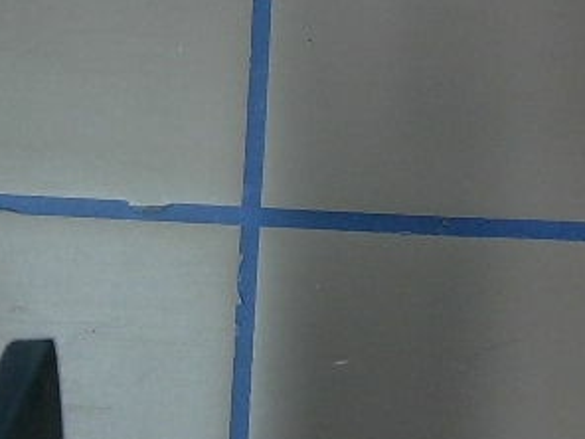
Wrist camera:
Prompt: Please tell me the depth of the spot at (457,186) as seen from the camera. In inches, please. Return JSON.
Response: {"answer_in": 18.6}

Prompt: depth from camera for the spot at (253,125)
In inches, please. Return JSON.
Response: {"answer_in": 18.4}

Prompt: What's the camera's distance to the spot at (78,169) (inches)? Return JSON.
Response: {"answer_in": 18.5}

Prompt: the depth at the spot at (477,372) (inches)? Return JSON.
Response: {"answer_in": 19.1}

